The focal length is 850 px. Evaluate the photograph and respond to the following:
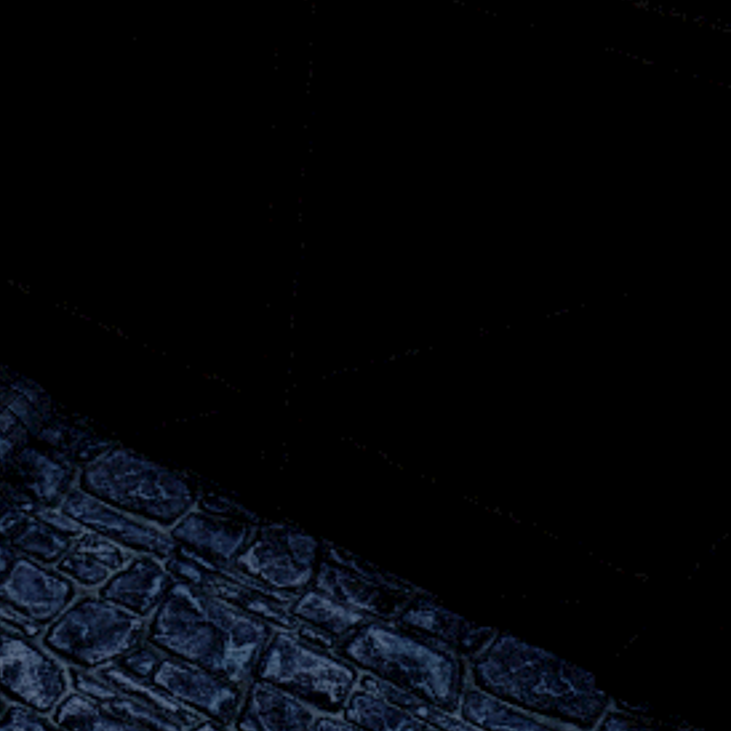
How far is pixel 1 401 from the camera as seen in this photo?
6.93 metres

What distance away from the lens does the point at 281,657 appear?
19.7 ft

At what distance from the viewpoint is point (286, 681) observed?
231 inches

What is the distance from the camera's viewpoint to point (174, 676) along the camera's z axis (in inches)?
228

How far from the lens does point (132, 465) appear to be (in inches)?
277

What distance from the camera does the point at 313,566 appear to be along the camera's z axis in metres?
6.57

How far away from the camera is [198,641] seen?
6.00 m

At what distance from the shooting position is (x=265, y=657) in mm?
5981

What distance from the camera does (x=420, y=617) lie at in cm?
638
